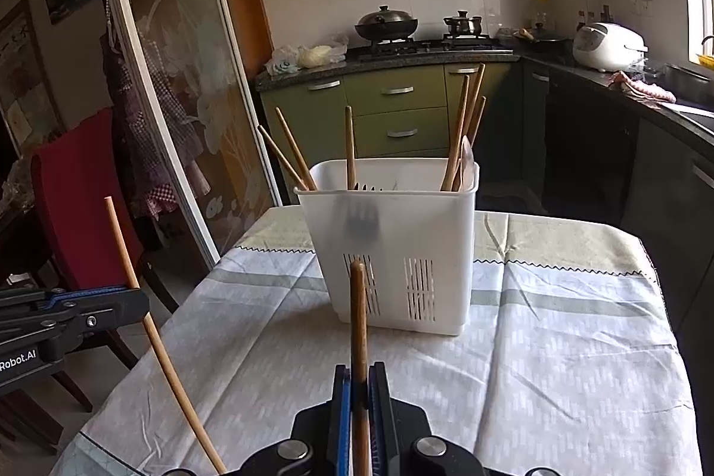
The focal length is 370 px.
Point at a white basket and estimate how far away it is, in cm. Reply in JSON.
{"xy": [410, 233], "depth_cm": 27.2}
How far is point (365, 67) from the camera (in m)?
1.425
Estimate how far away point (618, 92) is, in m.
0.744
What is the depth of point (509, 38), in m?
1.586
